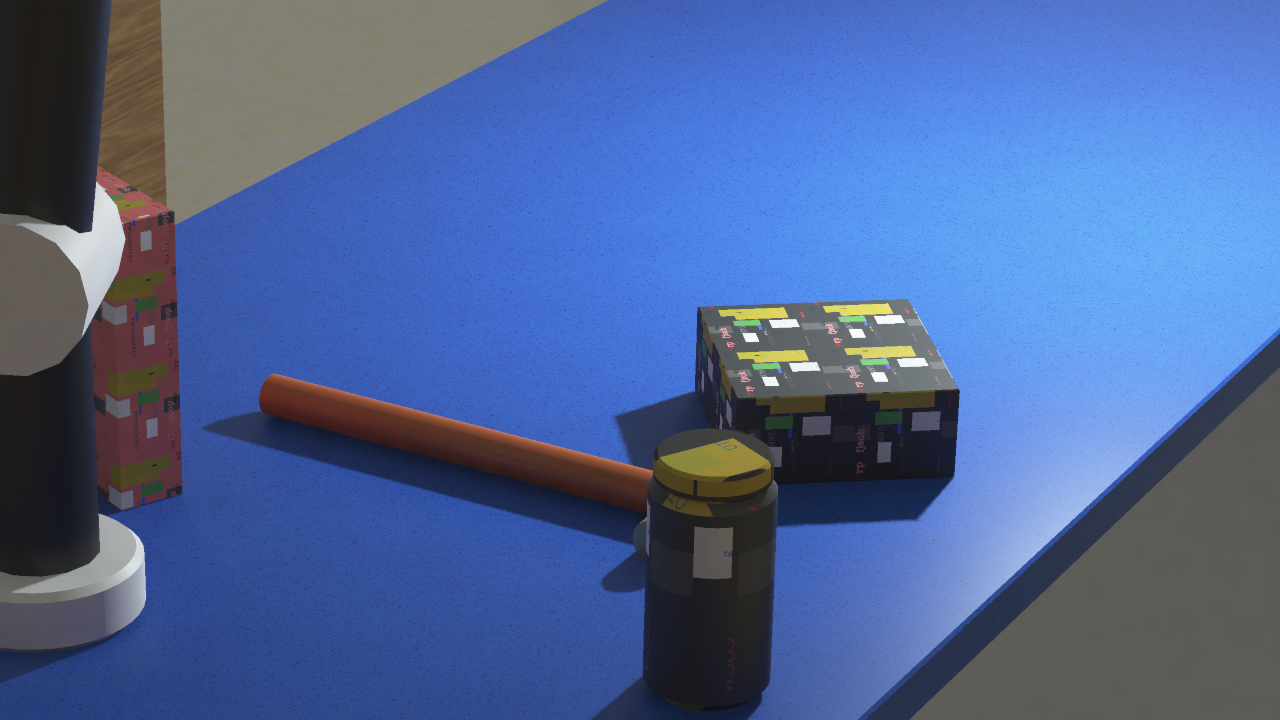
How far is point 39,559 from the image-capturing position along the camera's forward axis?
1939mm

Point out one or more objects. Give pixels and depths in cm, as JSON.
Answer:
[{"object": "hammer", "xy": [461, 444], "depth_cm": 214.3}, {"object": "box", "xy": [830, 388], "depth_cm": 213.6}]

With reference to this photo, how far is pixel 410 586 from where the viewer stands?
6.624ft

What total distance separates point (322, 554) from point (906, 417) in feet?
1.148

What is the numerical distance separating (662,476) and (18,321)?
1.097 feet

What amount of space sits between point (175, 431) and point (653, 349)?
35.5cm

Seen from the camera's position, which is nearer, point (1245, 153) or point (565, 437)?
point (565, 437)

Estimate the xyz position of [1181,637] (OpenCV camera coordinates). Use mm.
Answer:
(511, 262, 3492)

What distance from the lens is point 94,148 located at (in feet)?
6.138

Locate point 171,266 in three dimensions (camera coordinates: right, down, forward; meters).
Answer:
(-0.260, -0.052, 2.058)

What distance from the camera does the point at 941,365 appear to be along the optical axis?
2170 millimetres

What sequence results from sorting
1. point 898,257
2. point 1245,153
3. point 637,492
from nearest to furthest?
point 637,492 → point 898,257 → point 1245,153

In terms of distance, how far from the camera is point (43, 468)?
191.9 centimetres

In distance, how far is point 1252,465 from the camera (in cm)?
339.1

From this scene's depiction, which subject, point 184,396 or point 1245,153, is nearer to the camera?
point 184,396

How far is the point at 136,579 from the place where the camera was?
1963mm

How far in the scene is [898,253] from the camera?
2480mm

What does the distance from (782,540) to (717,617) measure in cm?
21.6
